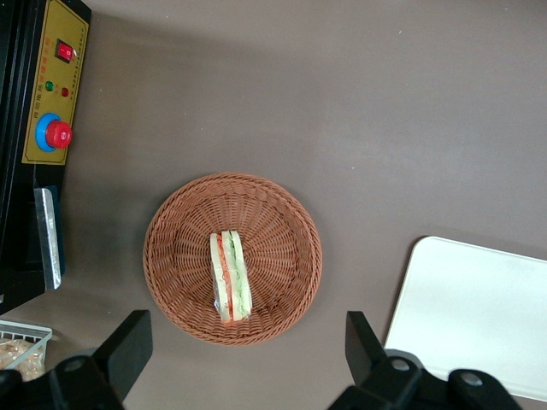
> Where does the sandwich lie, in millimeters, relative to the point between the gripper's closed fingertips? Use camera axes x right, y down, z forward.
(-56, 59, 346)
